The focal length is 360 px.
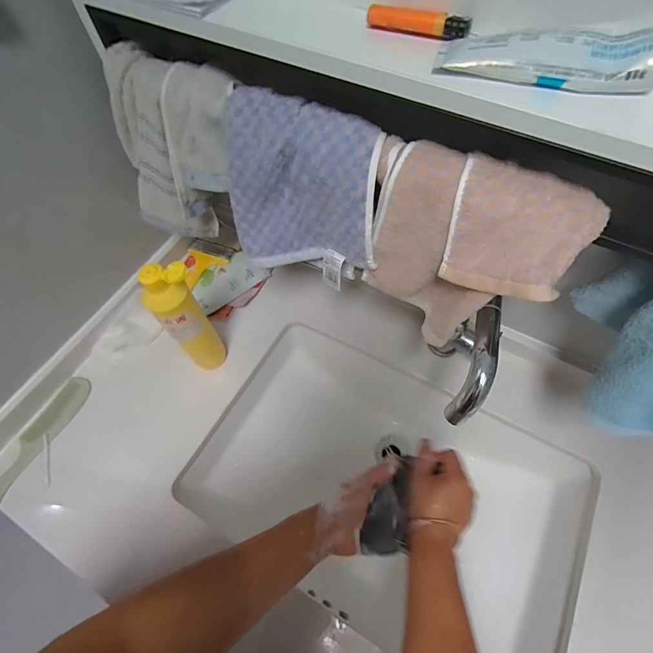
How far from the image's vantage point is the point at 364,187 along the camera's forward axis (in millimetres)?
336

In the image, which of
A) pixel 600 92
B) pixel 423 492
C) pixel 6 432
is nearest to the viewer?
pixel 600 92

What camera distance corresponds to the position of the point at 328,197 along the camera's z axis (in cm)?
36.8

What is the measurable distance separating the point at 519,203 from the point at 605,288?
15.0 cm

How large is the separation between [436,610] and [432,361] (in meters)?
0.345

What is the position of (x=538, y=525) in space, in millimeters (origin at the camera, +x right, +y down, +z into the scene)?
(323, 303, 552)

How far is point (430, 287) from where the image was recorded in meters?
0.401

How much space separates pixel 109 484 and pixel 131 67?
572 mm

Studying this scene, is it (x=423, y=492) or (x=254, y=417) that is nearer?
(x=423, y=492)

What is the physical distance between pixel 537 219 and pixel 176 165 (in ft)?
1.264

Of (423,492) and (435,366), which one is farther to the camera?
(435,366)

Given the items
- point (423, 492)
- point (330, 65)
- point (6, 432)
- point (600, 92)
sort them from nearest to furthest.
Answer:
point (600, 92)
point (330, 65)
point (423, 492)
point (6, 432)

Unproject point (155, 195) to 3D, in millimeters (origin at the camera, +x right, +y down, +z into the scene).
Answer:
(-232, -178, 493)

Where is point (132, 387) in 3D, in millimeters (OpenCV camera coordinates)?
(-323, 102, 604)

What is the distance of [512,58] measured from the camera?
248mm

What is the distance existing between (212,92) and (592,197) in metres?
0.356

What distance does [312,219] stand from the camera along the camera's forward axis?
0.404m

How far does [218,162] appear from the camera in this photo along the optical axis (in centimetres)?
40.3

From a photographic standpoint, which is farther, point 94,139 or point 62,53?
point 94,139

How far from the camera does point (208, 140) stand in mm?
383

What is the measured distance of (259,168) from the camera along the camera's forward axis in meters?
0.375

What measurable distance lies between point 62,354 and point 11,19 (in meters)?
0.417

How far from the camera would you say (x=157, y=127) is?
1.362 ft
